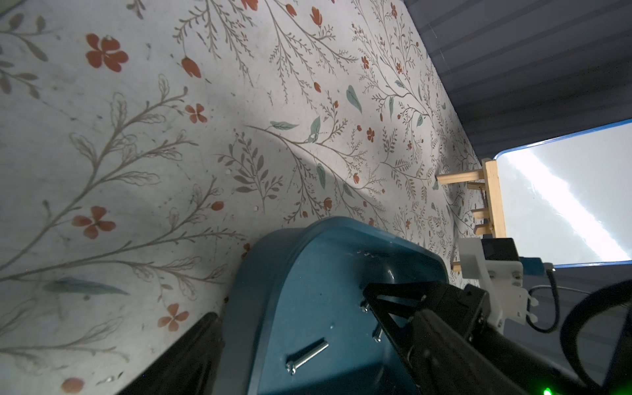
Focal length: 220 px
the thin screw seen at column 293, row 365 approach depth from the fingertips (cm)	3.4
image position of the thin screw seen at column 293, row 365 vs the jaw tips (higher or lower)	lower
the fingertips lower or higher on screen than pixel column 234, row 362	higher
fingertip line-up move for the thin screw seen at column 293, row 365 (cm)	1.7 to the left, then 9.5 down
